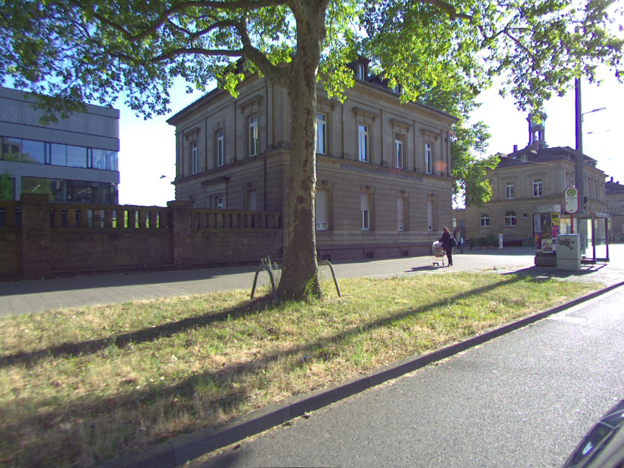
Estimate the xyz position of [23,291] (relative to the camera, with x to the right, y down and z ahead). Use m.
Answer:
(-6.99, 1.35, 9.17)

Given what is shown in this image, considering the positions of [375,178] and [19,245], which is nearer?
[19,245]

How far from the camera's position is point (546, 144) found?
57492 mm

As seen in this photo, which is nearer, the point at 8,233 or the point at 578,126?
the point at 8,233

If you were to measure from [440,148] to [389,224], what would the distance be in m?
8.25

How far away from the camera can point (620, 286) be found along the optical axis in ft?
39.0

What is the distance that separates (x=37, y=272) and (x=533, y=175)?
53.4 meters

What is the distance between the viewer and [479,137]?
124 feet

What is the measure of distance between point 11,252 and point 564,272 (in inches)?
739

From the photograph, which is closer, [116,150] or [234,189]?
[234,189]

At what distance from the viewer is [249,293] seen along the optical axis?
906cm

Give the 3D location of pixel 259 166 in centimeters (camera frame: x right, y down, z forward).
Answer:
(-267, -330, 1963)

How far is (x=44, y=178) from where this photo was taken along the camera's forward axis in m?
40.1

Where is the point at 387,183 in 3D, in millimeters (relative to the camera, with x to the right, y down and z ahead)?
(4530, -2952, 23531)

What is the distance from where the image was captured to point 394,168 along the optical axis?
23.7m

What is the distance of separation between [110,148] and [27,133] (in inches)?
314

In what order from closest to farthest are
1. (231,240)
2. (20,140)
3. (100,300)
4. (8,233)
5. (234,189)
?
(100,300) → (8,233) → (231,240) → (234,189) → (20,140)

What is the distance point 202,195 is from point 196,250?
9.88m

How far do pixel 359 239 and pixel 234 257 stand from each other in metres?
8.02

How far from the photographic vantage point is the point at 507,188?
2062 inches

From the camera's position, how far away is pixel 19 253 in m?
11.4

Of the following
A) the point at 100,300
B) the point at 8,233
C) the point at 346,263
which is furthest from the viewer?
the point at 346,263

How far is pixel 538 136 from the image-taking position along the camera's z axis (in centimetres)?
5444
